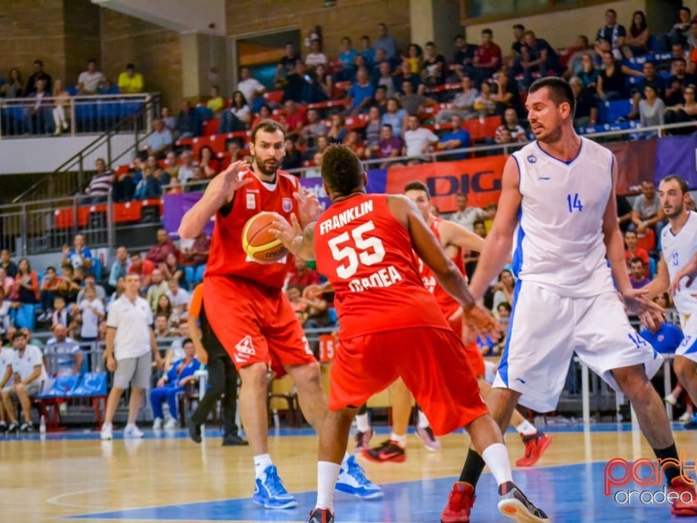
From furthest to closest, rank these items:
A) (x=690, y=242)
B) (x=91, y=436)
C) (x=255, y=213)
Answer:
(x=91, y=436)
(x=690, y=242)
(x=255, y=213)

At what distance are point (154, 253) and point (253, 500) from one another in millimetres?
15015

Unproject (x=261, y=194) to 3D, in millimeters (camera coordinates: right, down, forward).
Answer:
(-572, -436, 7640)

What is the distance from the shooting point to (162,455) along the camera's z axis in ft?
39.5

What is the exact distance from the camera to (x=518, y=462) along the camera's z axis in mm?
9056

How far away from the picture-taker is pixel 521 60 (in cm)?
2141

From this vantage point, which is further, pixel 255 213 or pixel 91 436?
pixel 91 436

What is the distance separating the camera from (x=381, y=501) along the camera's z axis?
277 inches

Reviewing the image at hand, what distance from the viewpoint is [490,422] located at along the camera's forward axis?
5.46 m

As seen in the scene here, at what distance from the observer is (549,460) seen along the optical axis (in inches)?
369

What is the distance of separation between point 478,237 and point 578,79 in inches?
473

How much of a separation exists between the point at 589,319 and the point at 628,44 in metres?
15.5

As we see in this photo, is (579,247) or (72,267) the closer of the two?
(579,247)

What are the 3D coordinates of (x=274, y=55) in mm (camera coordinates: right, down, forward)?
(-1895, -5296, 30092)

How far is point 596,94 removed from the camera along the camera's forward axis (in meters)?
19.6

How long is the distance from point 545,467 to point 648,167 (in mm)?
8998

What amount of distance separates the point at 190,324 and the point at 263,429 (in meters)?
5.68

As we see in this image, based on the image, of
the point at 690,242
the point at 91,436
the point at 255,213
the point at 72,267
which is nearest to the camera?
the point at 255,213

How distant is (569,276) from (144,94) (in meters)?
24.3

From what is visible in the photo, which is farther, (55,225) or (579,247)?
(55,225)

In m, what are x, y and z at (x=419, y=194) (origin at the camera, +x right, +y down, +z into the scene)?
(0.57, -0.54, 9.36)

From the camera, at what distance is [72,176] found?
2832cm

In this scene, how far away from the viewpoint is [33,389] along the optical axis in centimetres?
1923
